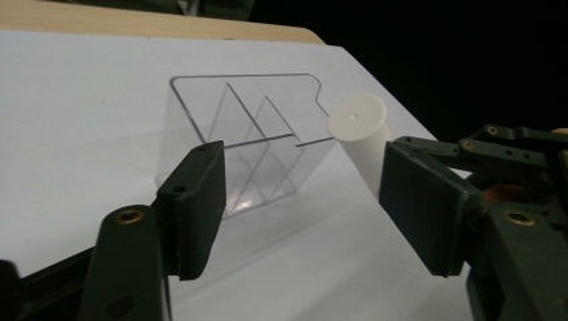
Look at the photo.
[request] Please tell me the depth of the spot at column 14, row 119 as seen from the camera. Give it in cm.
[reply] 22.8 cm.
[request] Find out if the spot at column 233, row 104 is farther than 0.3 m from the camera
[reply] no
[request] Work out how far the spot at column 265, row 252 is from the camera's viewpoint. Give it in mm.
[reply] Approximately 243 mm.
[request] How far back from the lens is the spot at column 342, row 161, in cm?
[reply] I'd estimate 36.3 cm.
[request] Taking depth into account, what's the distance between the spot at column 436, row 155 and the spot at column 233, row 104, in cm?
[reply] Around 14.6 cm.
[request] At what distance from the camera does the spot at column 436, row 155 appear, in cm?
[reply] About 17.5 cm.
